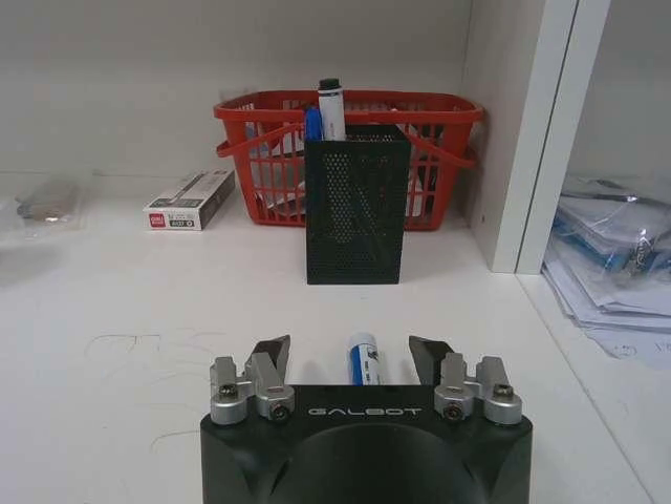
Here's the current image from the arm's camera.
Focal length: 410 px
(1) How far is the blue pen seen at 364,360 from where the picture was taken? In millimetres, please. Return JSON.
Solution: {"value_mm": 218}
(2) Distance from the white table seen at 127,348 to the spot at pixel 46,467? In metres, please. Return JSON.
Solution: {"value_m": 0.081}
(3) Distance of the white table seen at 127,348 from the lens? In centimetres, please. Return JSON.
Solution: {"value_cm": 25.3}
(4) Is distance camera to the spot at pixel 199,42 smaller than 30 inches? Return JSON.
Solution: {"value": true}
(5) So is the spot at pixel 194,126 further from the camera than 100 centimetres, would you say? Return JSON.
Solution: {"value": false}
